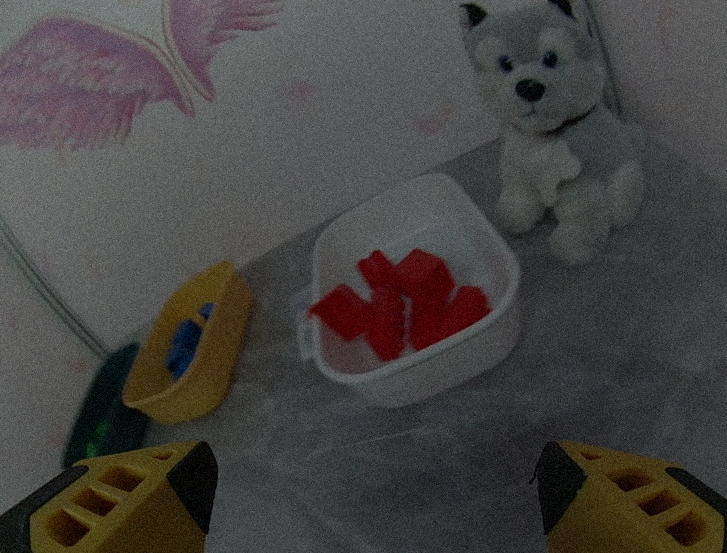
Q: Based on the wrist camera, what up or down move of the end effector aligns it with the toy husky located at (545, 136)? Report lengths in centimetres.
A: 6.3 up
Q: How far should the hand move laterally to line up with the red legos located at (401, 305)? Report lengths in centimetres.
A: 2.4 to the right
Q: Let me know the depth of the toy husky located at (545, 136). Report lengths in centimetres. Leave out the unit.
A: 26.3
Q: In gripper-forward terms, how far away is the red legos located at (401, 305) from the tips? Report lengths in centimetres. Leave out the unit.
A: 24.2
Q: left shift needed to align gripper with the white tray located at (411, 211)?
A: no
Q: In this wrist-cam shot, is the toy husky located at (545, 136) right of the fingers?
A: yes
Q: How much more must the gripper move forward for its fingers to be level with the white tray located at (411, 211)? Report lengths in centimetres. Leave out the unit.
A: 36.5
